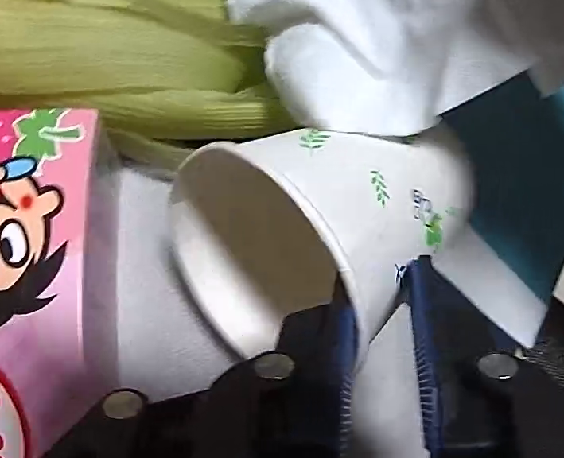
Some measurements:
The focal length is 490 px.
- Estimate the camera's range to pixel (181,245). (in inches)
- 6.3 inches
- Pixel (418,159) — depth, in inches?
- 5.5 inches
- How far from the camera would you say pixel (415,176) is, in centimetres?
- 13.5 centimetres
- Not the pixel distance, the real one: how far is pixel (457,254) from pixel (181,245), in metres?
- 0.109 metres
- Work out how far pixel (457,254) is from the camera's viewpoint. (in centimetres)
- 19.1 centimetres
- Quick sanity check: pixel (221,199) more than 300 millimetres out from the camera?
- no
